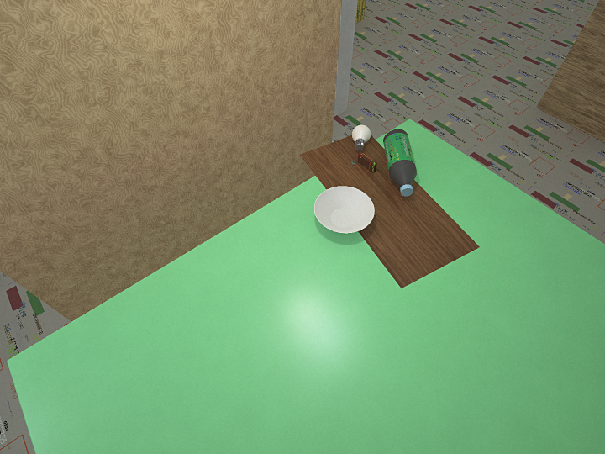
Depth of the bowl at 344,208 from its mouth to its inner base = 0.04 m
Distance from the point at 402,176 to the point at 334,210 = 0.19 m
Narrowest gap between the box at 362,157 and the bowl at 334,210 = 0.11 m
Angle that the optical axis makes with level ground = 54°
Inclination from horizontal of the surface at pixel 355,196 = 45°
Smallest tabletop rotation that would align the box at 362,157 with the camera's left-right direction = 49°
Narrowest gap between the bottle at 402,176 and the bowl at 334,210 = 0.08 m
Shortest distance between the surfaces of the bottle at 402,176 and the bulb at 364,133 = 0.04 m
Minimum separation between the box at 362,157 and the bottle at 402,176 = 0.03 m
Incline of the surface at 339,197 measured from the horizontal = 41°
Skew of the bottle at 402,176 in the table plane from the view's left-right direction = 90°
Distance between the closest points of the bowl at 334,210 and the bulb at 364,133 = 0.16 m
